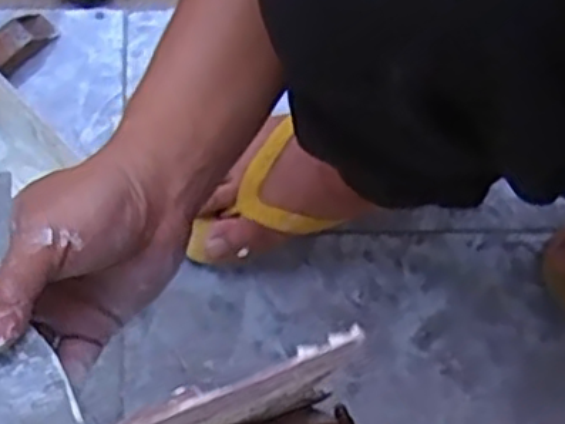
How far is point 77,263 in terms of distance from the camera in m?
0.386

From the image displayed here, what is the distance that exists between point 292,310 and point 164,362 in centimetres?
10.6

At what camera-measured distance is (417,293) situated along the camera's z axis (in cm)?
69.5

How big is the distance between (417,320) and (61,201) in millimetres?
375

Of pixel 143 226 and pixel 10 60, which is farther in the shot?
pixel 10 60

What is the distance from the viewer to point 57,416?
383 millimetres

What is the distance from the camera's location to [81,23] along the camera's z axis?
2.313 feet

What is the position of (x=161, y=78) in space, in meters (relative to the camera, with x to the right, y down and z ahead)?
(-0.063, -0.069, 0.437)

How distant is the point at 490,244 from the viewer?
71.1 centimetres

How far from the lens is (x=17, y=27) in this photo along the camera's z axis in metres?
0.670

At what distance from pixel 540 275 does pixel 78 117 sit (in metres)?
0.386

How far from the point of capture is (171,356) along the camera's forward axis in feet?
2.137

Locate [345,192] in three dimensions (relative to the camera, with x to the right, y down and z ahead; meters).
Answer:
(0.045, -0.015, 0.644)

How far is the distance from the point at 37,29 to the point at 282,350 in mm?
328

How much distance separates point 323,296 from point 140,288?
0.926ft

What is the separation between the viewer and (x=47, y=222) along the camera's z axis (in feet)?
1.243

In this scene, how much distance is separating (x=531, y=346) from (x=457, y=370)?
0.059m

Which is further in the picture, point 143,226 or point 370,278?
point 370,278

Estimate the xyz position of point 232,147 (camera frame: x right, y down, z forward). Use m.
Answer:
(-0.026, -0.034, 0.441)

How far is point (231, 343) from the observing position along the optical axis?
0.664m
